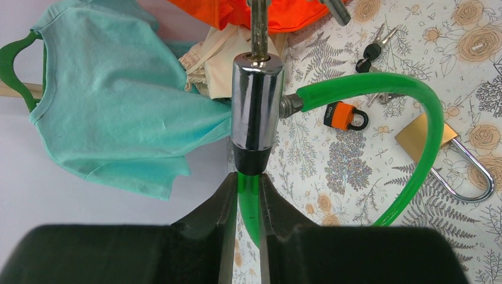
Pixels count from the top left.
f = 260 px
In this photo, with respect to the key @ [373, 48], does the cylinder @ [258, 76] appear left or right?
Left
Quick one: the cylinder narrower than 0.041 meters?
Yes
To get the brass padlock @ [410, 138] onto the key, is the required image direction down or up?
Up
